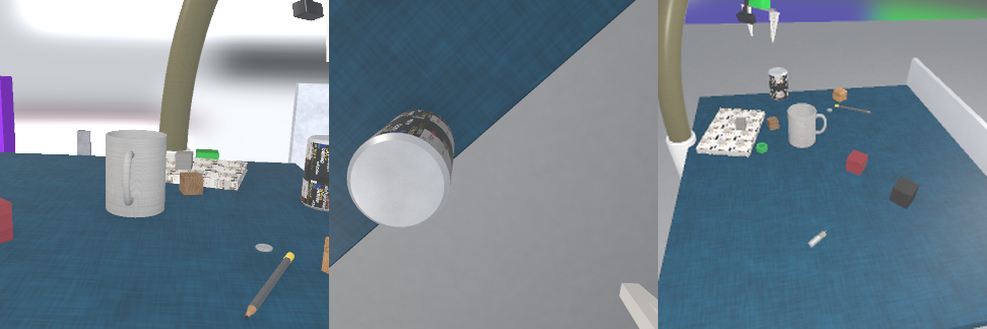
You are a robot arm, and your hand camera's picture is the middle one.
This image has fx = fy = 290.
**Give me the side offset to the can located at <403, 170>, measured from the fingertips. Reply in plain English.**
From here, 1.7 inches left.

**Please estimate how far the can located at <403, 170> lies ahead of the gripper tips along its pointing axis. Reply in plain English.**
Around 4.6 inches forward.

